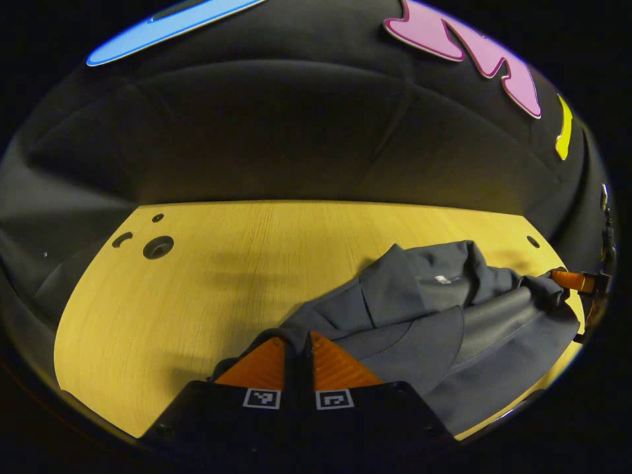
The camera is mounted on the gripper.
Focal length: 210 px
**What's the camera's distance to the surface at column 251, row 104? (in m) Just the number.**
0.191

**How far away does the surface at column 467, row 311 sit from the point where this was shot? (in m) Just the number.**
0.193

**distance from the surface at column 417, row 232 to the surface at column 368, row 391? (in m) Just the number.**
0.307

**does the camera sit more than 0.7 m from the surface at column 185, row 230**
No

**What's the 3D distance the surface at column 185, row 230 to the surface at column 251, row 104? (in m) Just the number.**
0.229

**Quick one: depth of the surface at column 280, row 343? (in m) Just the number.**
0.120

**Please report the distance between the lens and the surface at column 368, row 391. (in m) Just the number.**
0.064

